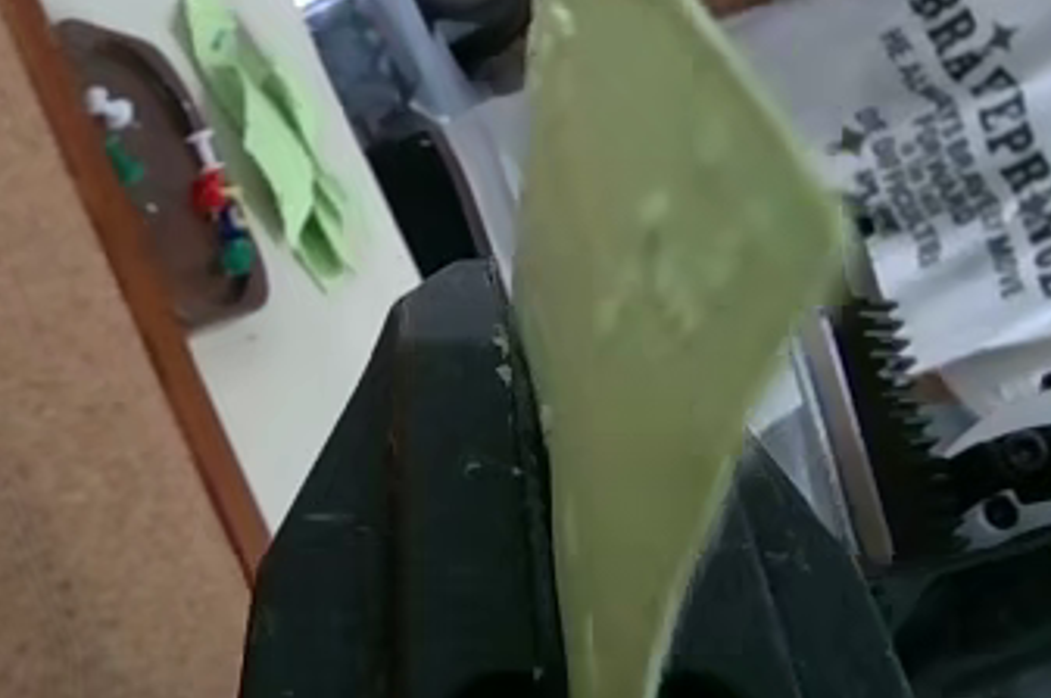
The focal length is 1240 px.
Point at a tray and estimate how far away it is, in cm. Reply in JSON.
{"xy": [151, 66], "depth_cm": 36.6}
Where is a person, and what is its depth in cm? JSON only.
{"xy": [1018, 176], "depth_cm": 97.9}
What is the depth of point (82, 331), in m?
0.261
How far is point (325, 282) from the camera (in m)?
0.481
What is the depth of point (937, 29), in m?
0.988
